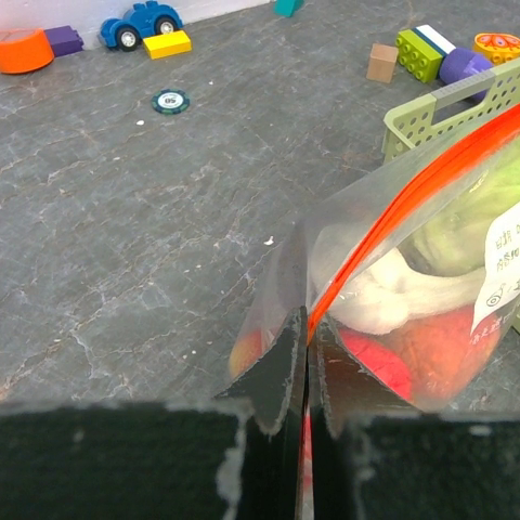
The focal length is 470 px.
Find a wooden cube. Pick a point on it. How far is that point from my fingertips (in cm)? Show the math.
Where the fingertips would meet: pixel (309, 320), depth ≈ 14.9 cm
Wooden cube: pixel (382, 60), depth ≈ 53.9 cm
Forward = object depth - fingertip depth = 53.9 - 14.9 = 39.0 cm
Right of the fingertips ≈ 8.0 cm
Down from the fingertips ≈ -25.1 cm
Total distance = sqrt(forward^2 + right^2 + down^2) = sqrt(39.0^2 + 8.0^2 + (-25.1)^2) = 47.1 cm
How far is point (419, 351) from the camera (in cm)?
21.6
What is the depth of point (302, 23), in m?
0.620
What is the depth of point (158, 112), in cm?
49.7
